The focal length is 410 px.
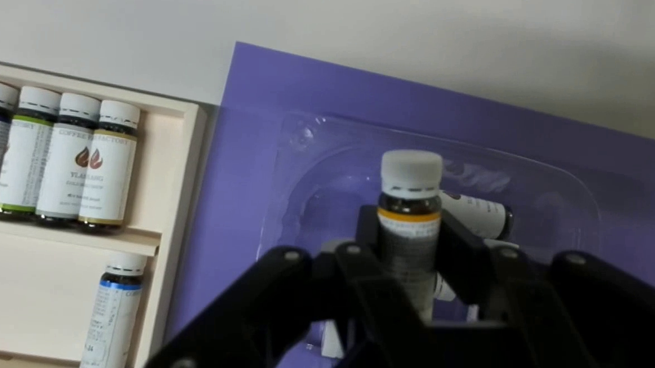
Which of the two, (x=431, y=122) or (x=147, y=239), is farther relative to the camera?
(x=431, y=122)

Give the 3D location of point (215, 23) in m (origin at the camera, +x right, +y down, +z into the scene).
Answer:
(-0.076, -0.109, 0.279)

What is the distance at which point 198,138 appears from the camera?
261mm

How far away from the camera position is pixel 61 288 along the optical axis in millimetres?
259

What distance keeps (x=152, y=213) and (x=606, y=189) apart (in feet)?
1.028

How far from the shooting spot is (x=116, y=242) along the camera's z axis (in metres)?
0.242

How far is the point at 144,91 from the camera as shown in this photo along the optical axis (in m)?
0.273

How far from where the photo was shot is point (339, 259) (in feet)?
0.406

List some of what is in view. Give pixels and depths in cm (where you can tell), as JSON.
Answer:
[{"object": "orange-banded bottle", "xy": [410, 240], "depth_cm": 15.2}, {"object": "clear container", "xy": [555, 217]}]

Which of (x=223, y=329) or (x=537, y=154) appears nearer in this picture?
(x=223, y=329)

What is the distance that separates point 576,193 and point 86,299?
0.335 meters

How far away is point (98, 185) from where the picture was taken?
0.243m

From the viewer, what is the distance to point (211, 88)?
276mm

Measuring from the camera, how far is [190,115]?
247 millimetres

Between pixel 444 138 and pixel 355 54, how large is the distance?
0.085 metres

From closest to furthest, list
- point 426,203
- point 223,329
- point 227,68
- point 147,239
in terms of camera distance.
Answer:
point 223,329, point 426,203, point 147,239, point 227,68

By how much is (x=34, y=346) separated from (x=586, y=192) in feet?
1.247

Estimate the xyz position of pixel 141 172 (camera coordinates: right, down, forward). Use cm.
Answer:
(-12.1, -0.7, 26.6)
